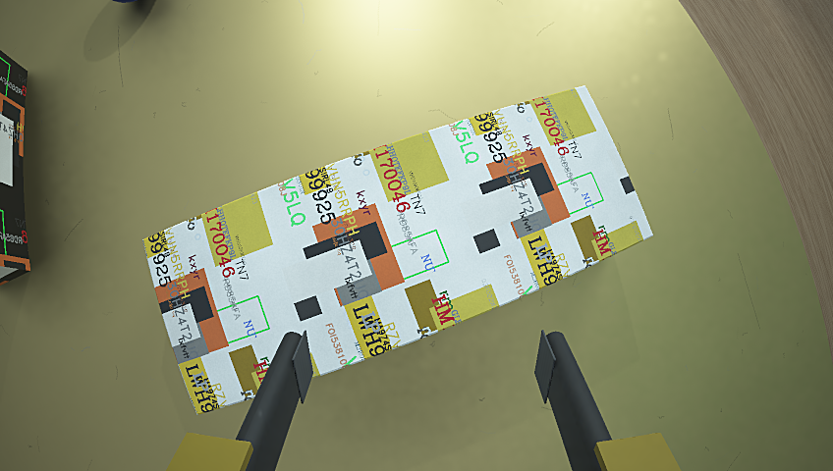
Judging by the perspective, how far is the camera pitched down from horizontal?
80°

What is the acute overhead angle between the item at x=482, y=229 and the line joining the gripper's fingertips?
21°

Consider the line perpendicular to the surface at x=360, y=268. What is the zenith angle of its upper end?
0°

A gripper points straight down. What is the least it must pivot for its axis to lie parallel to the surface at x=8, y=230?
0°

